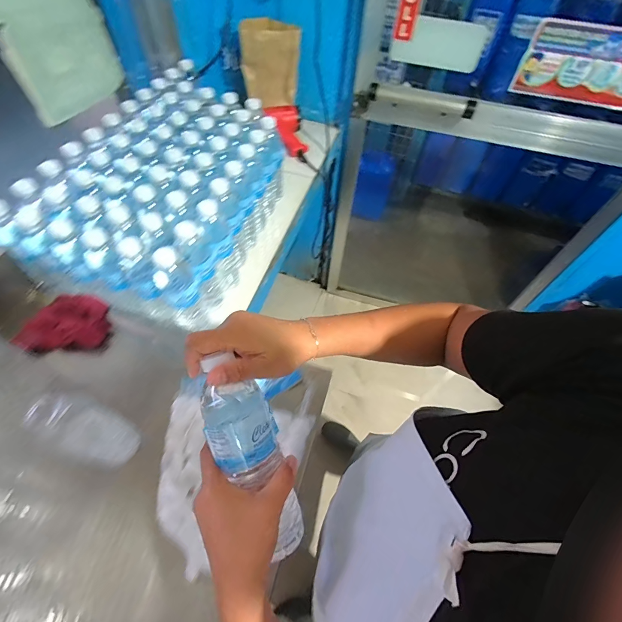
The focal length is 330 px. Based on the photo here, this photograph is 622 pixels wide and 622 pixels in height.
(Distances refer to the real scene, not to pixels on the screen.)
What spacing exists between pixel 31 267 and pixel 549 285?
1688 mm

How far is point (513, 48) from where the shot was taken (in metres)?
1.43

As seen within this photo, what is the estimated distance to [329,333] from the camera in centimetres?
35.7

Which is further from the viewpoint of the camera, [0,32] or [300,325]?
[0,32]

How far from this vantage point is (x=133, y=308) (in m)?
0.62

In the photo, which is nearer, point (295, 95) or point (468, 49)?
point (468, 49)

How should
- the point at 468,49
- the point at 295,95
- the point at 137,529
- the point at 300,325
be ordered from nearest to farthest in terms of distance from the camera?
1. the point at 300,325
2. the point at 137,529
3. the point at 468,49
4. the point at 295,95

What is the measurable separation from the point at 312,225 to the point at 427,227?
3.139 ft

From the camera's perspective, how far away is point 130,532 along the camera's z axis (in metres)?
0.50

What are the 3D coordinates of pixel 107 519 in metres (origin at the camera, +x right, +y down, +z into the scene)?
(-0.309, 0.315, 0.499)

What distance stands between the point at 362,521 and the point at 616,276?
1.47 metres

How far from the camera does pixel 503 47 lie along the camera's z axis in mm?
1447

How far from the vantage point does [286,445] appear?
48.6 centimetres

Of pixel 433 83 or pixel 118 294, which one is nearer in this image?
pixel 118 294

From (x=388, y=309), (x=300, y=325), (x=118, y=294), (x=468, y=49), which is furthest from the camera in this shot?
(x=468, y=49)

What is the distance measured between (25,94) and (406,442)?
831 millimetres

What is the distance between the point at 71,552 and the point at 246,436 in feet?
1.25

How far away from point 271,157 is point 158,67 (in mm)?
442

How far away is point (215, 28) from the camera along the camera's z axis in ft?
3.09

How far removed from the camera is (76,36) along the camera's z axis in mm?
631

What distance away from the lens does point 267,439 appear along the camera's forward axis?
1.029 feet

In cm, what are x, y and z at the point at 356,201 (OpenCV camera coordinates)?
(26.8, -64.3, 193.2)

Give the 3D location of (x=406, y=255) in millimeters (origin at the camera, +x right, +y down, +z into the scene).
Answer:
(596, -350, 2070)
